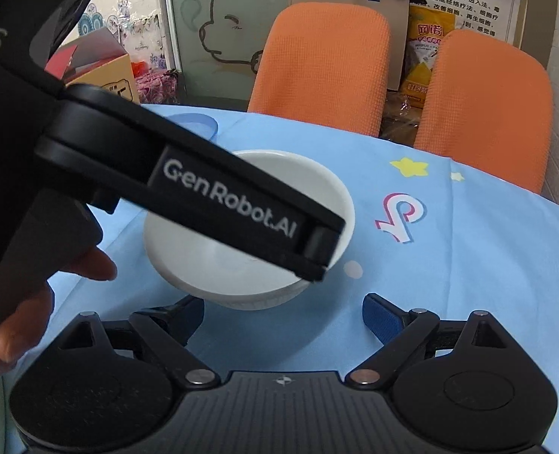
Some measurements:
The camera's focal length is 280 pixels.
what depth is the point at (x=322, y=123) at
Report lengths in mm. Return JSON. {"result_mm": 678}
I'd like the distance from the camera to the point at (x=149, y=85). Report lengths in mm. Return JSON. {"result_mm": 1260}
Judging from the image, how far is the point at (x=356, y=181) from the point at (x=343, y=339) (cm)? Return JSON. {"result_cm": 14.0}
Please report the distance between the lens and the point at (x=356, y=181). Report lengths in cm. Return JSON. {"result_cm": 23.4}
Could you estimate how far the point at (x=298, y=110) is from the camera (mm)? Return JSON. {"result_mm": 699}
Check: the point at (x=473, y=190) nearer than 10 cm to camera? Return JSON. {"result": false}
